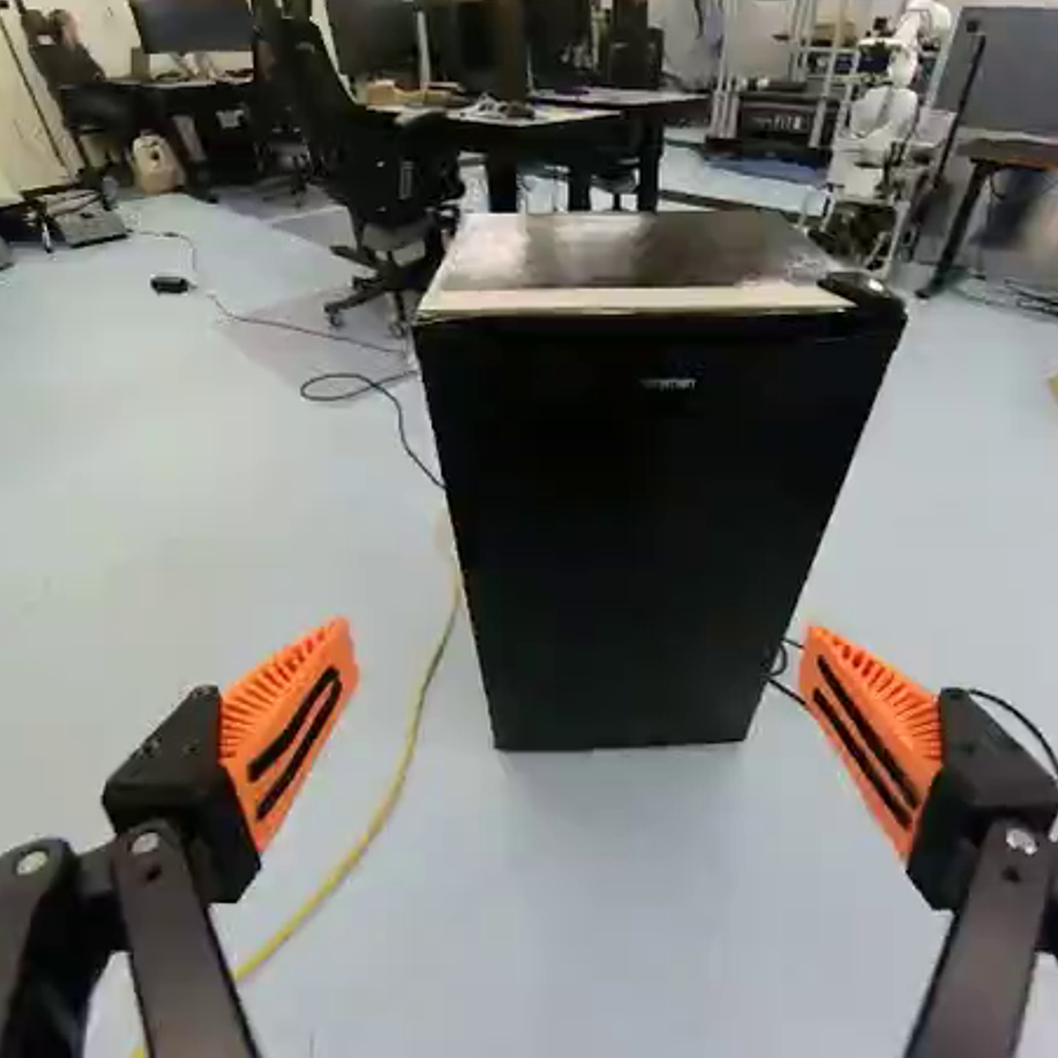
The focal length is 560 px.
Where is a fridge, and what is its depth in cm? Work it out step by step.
Location: (639, 519)
Edge pixels: (443, 486), (851, 467)
Apparent span = √((851 − 443)² + (486 − 467)²) = 408 px
Actual span ≈ 45.6 cm
Depth = focal length × actual span / apparent span = 560 × 45.6 / 408 = 62.6 cm
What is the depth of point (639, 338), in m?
0.527
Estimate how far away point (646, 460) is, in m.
0.609
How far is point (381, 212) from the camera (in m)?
2.097
